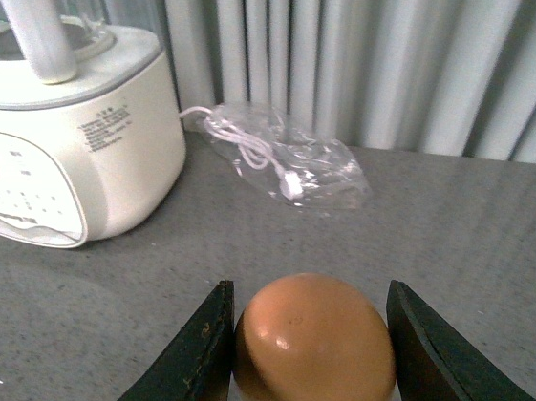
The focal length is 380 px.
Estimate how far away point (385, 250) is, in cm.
40.6
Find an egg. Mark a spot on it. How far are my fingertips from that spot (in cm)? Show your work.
Where the fingertips would meet: pixel (302, 295), depth: about 10.0 cm
Egg: pixel (314, 367), depth: about 8.0 cm
Ahead = object depth - fingertip depth = 8.0 - 10.0 = -2.0 cm
Right of the fingertips: about 0.1 cm
Down from the fingertips: about 1.1 cm
Distance = sqrt(ahead^2 + right^2 + down^2) = sqrt((-2.0)^2 + 0.1^2 + 1.1^2) = 2.3 cm
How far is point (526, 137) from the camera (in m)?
0.521
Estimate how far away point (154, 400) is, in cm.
6.0
